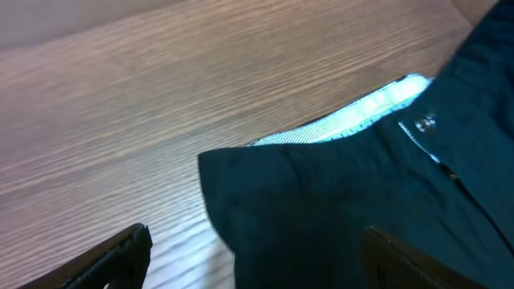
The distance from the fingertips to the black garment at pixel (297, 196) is 0.121 m.
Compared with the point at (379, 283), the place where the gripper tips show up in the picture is higher.
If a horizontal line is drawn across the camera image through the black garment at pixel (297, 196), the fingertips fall below it.
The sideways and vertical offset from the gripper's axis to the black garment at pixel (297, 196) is 0.034 m to the right and 0.055 m down.
